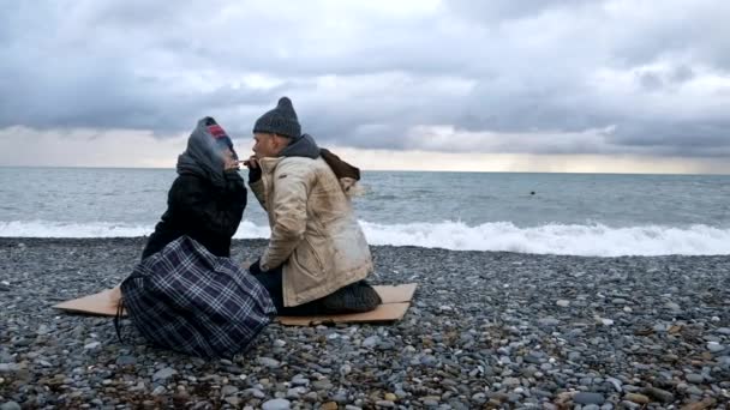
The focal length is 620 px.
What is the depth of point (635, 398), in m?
3.893
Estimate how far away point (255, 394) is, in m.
3.879
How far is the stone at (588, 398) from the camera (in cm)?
388.9
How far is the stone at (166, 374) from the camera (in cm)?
408.0
